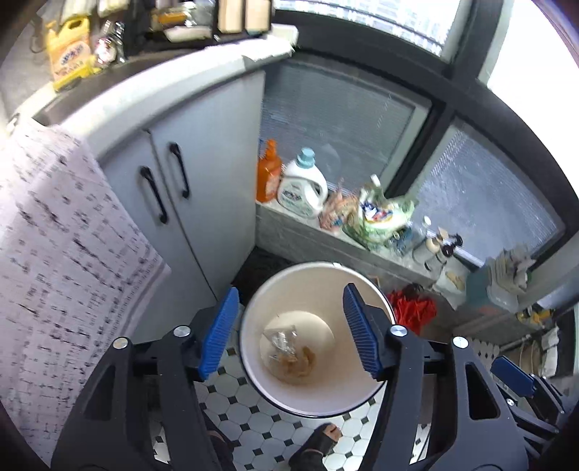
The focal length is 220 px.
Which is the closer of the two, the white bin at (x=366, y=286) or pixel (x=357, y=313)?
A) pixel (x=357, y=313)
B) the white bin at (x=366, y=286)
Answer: A) pixel (x=357, y=313)
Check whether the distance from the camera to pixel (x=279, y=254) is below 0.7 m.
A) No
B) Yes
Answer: A) No
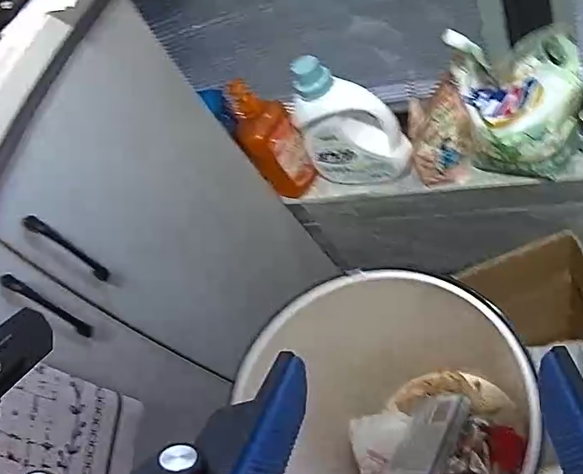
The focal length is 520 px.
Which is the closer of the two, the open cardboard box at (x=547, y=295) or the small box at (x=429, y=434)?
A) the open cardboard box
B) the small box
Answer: B) the small box
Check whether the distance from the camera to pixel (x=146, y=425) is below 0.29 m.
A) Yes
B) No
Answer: B) No
